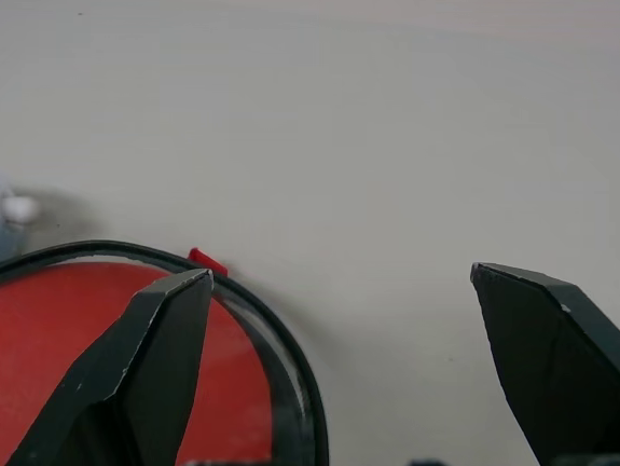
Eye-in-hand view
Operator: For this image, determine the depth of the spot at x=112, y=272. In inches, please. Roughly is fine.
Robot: 7 inches
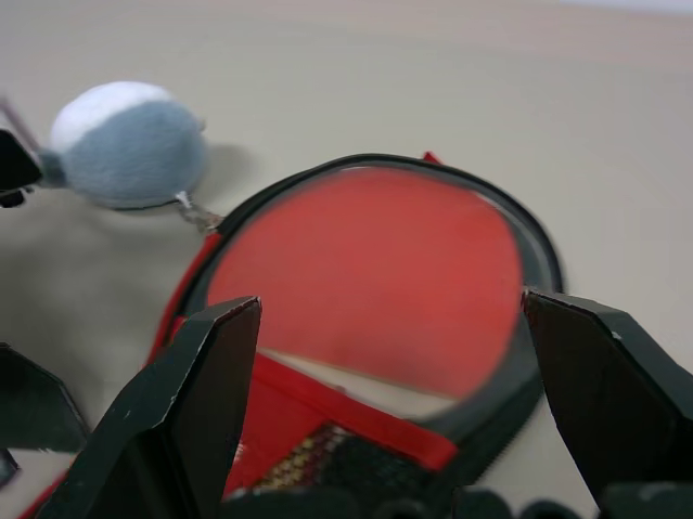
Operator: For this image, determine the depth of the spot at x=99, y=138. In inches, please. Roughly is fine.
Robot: 8 inches
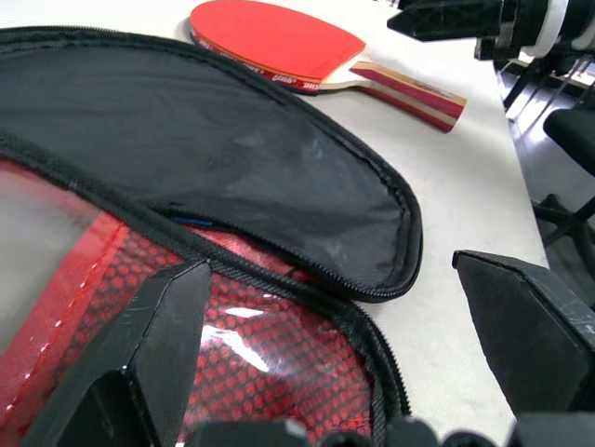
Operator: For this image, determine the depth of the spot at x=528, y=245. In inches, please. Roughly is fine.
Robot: 9 inches
